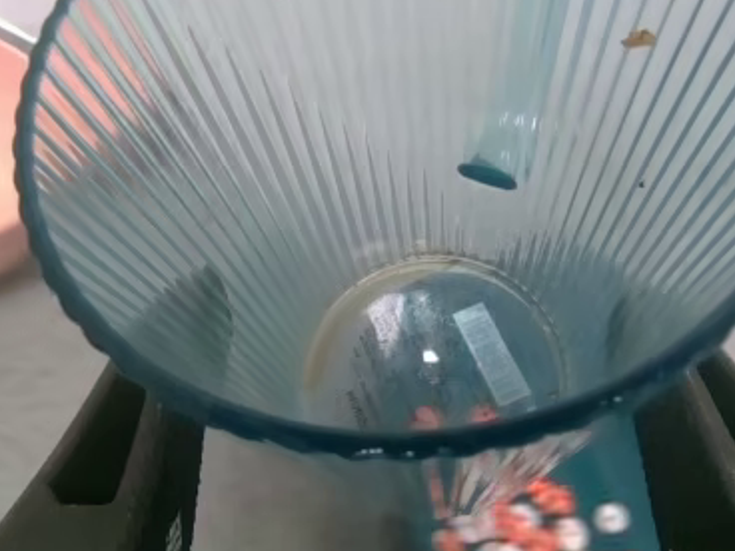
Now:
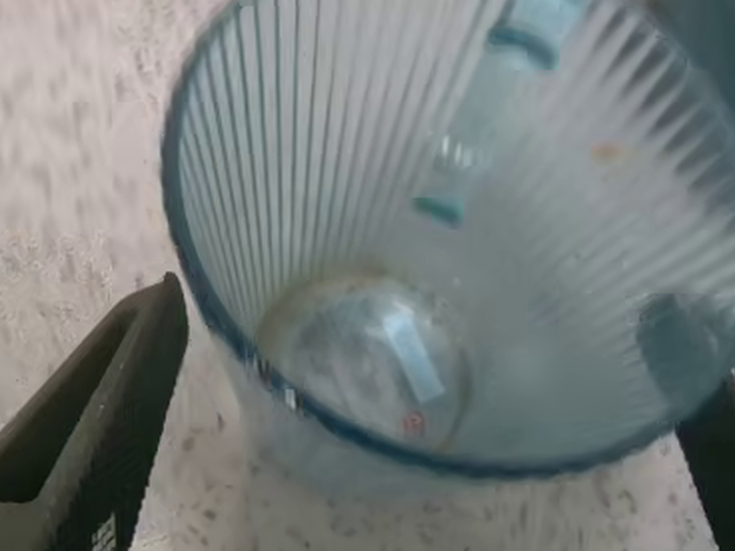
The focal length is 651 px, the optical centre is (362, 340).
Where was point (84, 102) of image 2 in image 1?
out of view
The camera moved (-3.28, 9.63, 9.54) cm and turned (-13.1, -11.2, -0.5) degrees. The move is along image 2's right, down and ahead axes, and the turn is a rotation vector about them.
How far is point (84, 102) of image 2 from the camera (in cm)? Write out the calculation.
In image 1: out of view, so can't triangulate
Depth ≈ 20.3 cm
